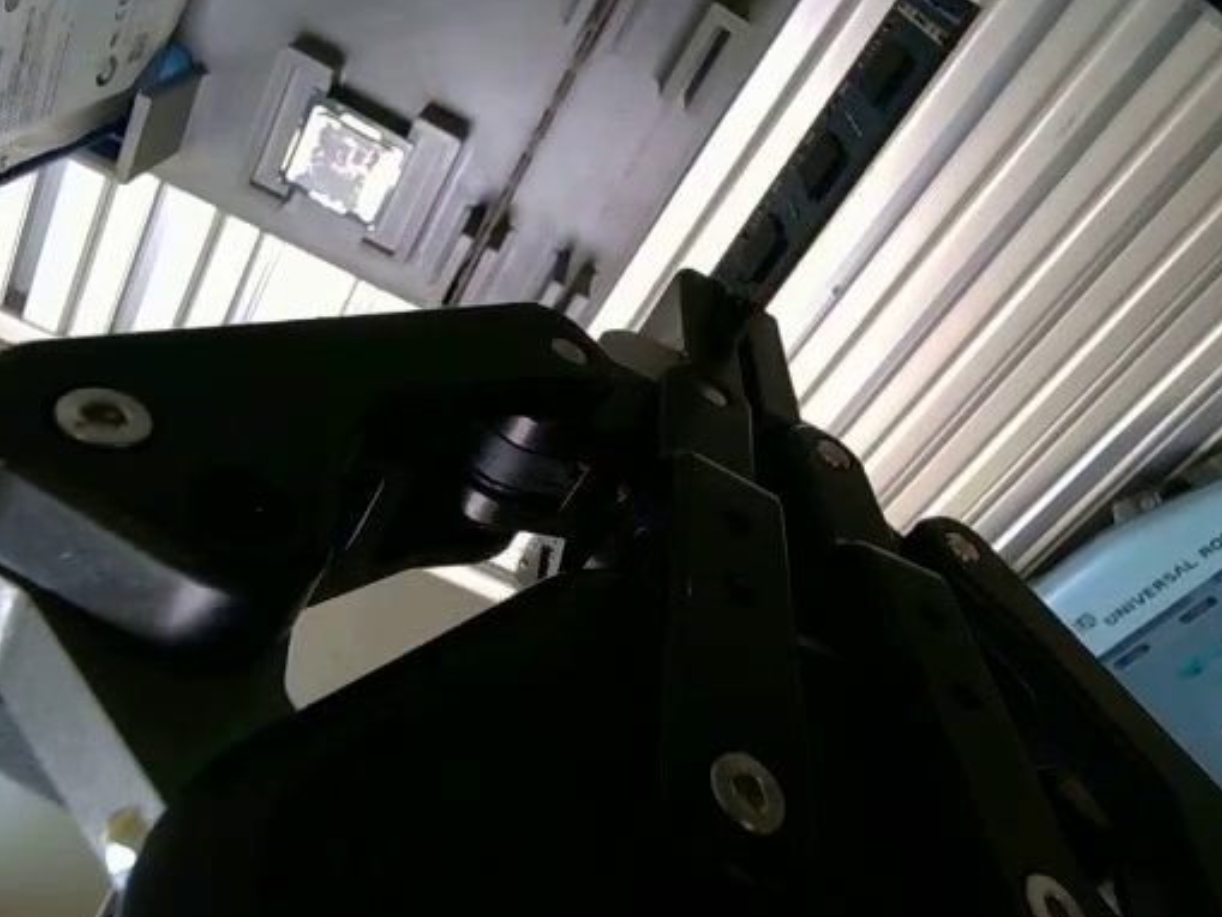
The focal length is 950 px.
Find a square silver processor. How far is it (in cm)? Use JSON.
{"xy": [344, 159], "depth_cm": 32.8}
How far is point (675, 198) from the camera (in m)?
0.35
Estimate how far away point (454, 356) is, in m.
0.10
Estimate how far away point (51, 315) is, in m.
0.38
